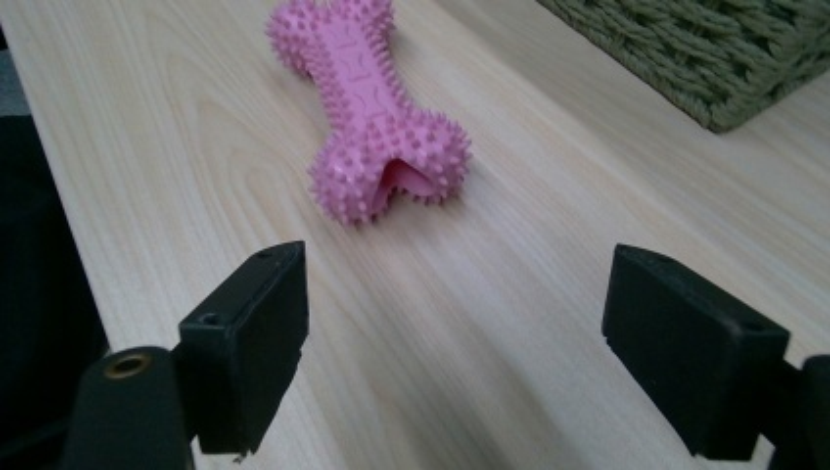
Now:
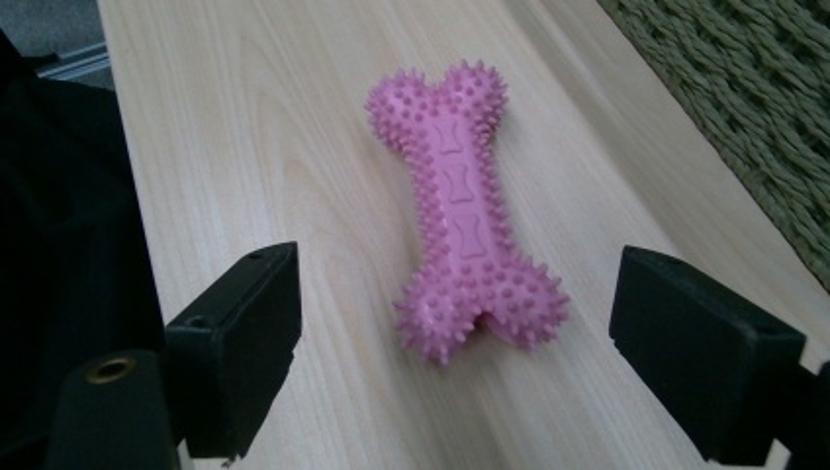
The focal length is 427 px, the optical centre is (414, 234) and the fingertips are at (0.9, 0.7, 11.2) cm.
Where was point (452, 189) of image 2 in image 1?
[350, 71]
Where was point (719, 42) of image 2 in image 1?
out of view
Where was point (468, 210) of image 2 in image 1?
[367, 83]
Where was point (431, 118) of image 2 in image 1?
[325, 25]
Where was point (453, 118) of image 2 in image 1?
[345, 23]
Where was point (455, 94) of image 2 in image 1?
[344, 6]
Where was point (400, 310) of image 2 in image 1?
[313, 173]
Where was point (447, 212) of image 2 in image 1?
[347, 88]
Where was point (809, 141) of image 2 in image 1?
out of view
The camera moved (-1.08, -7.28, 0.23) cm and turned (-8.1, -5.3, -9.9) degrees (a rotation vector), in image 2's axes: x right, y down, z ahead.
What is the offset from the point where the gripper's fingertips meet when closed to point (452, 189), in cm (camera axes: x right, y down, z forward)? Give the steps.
In image 1: (350, 71)
Lens distortion: small
Without the rotation = (350, 71) rotated by (8.1, 5.3, 9.9) degrees = (423, -7)
Disparity in y = -7 - 189 = -196 px
Pixels from centre = -7 - 234 = -241 px
Depth = (focal length × move down - pixels from centre × move ahead) / disparity = (427 × (-7.28) - (-241) × 0.23) / (-196) = (-3108.56 - (-55.43)) / (-196) = -3053.13 / (-196) = 15.6 cm
Right of the camera = (x - centre x) × depth / focal length = (452 - 414) × 15.6 / 427 = 1.4 cm
Down from the camera = (y - centre y) × depth / focal length = (189 - 234) × 15.6 / 427 = -1.6 cm
From the fingertips = (right, down, depth) - fingertips = (1.4, -1.6, 15.6) - (0.9, 0.7, 11.2) = (0.5, -2.3, 4.4) cm
Between the fingers? no
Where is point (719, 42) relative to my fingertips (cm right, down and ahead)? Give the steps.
In image 1: out of view, so can't triangulate
Depth ≈ 16.7 cm
Right of the camera ≈ 12.1 cm
Down from the camera ≈ -7.6 cm
From the fingertips = (right, down, depth) - fingertips = (12.1, -7.6, 16.7) - (0.9, 0.7, 11.2) = (11.2, -8.3, 5.5) cm
Between the fingers? no
